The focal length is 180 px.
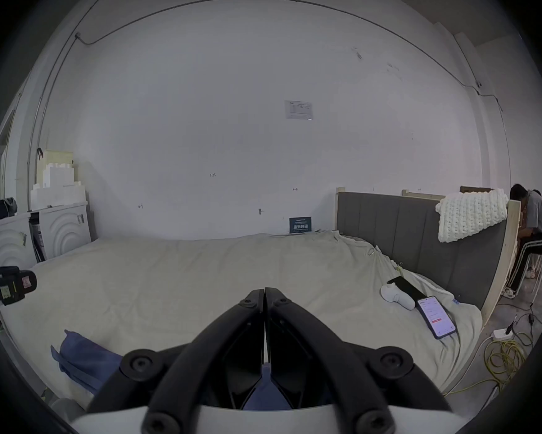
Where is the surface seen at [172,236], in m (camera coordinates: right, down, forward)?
(-0.767, 0.156, 1.239)

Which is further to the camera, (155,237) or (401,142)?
(401,142)

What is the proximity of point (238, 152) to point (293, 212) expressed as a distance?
1.983 ft

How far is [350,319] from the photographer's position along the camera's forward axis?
15.76 inches

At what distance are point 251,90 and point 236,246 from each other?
1.170 m

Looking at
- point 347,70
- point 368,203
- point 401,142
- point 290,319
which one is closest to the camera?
point 290,319

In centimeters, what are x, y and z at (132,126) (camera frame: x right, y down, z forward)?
(-116.6, -75.3, 104.7)

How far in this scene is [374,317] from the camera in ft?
1.270

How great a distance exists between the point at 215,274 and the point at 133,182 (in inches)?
44.03

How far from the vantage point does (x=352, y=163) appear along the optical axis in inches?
52.24

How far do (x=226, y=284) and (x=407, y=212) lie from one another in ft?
2.523

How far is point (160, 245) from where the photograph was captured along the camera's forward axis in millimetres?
1013

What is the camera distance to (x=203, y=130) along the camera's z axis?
1152mm

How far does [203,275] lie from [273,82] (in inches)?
56.42

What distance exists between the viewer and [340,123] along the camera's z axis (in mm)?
1263

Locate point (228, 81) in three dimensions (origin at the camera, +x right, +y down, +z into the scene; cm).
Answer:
(-32.9, -107.1, 110.4)

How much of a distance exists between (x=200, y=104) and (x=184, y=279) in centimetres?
123.5

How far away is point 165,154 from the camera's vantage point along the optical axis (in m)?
1.139

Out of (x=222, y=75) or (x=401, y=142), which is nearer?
(x=222, y=75)

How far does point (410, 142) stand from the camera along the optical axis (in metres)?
1.356

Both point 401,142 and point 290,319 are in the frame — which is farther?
point 401,142

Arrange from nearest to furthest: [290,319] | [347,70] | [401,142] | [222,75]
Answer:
[290,319], [222,75], [347,70], [401,142]

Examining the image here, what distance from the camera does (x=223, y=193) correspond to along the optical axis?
4.084 feet
